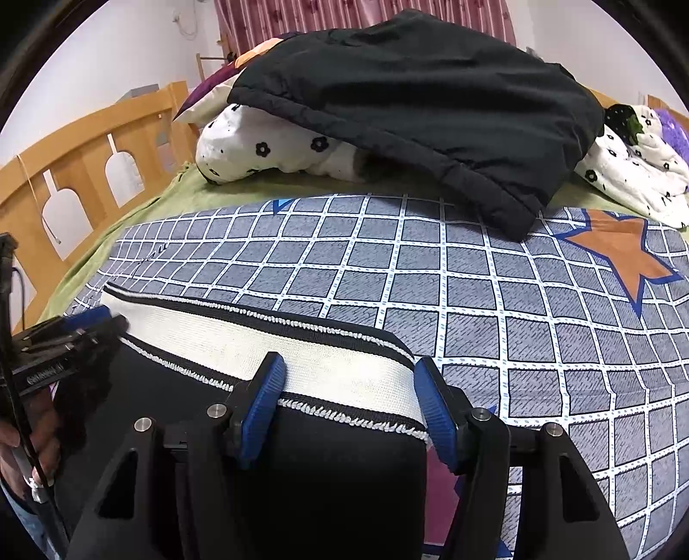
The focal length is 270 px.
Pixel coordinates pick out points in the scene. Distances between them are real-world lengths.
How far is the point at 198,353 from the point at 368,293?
13.0 cm

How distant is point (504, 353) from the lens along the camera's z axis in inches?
5.71

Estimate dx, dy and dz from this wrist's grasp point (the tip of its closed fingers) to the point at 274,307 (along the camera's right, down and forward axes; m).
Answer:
(-0.061, -0.025, 0.080)

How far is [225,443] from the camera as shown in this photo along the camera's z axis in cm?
6.2

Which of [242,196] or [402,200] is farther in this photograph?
[242,196]

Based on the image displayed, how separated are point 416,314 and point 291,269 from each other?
12.2 centimetres

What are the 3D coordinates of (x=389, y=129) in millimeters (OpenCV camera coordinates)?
(41, -169, 234)

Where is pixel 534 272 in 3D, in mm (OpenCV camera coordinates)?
(159, -18, 188)

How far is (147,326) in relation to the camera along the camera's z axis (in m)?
0.131

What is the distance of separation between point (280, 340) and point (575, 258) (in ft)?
0.900

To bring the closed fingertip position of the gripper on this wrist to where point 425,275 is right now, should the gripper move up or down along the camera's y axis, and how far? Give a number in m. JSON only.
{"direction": "up", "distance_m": 0.051}

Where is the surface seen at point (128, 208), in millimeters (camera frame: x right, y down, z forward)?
(-673, -261, 573)

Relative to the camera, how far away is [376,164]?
35.3 centimetres

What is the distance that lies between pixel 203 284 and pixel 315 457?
0.230 m

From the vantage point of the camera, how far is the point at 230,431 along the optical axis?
0.216ft

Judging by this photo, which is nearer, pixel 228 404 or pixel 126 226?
pixel 228 404

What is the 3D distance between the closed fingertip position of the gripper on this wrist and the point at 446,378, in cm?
5.9

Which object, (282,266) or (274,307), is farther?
(282,266)

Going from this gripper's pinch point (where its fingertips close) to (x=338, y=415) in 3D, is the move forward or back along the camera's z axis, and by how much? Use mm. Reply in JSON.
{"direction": "back", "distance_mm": 39}

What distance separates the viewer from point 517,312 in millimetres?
164

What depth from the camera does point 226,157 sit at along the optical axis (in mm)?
396

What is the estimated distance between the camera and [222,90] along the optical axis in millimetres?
390

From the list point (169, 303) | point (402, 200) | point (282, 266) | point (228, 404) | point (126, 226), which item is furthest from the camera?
point (126, 226)

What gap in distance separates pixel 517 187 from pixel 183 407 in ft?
0.976

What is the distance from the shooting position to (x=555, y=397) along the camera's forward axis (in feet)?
0.377

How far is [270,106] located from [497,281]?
33.2 cm

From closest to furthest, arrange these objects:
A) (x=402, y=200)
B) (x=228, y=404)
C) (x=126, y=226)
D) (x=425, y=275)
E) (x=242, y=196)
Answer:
1. (x=228, y=404)
2. (x=425, y=275)
3. (x=402, y=200)
4. (x=242, y=196)
5. (x=126, y=226)
